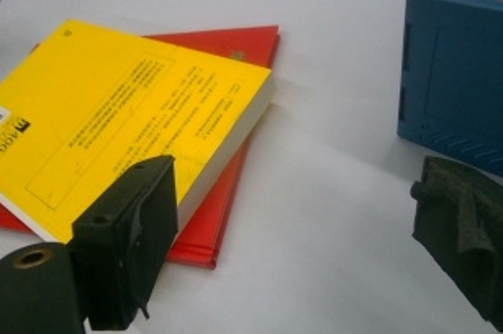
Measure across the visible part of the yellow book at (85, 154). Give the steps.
Physical size ≈ 14.1 cm
Endpoints: (27, 223), (177, 47)
Apparent size = sqrt((177 - 27)^2 + (223 - 47)^2) = 231 px
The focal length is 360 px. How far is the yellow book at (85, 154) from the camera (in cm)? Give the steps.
Distance from the camera = focal length * physical size / apparent size = 360 * 14.1 / 231 = 22.0 cm
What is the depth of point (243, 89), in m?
0.206
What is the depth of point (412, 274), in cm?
15.9
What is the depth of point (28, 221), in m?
0.201
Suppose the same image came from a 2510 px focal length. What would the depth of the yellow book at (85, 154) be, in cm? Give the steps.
Distance from the camera = focal length * physical size / apparent size = 2510 * 14.1 / 231 = 153.2 cm
